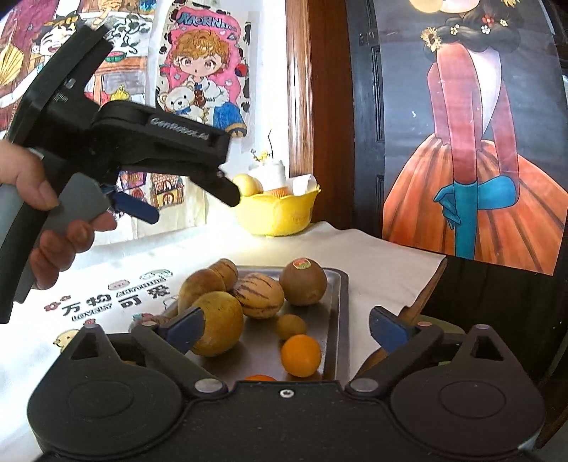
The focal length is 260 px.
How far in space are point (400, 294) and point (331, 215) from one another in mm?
458

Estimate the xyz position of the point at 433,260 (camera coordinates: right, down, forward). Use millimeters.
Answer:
(269, 28, 434)

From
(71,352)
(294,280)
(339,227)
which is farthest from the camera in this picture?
(339,227)

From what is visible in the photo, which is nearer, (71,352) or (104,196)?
(71,352)

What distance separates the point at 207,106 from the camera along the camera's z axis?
54.8cm

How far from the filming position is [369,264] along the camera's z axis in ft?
1.407

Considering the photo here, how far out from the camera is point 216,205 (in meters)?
0.633

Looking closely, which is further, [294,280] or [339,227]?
[339,227]

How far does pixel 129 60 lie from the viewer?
376mm

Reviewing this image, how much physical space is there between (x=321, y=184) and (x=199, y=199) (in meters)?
0.320

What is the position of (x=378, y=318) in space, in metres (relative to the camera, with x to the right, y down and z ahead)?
(0.044, 0.035, 0.118)

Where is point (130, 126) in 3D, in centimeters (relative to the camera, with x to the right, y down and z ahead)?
(-8.1, -6.1, 11.0)

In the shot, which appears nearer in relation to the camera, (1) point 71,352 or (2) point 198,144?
(1) point 71,352

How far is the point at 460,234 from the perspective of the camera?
25.47 inches

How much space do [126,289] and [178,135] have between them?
0.320 metres

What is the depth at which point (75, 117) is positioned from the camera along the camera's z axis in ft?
0.312

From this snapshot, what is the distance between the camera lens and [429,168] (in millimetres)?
657

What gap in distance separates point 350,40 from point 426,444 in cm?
96.4

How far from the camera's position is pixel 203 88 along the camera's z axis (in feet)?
1.728

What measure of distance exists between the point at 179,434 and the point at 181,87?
2.076 ft

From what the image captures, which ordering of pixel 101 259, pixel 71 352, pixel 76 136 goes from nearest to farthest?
1. pixel 71 352
2. pixel 76 136
3. pixel 101 259

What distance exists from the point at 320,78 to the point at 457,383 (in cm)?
73.7

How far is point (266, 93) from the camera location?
2.150 feet
